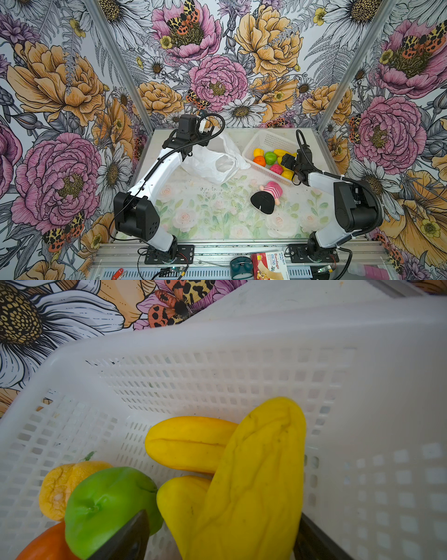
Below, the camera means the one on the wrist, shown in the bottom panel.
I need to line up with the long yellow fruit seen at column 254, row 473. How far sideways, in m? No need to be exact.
right: 0.02 meters
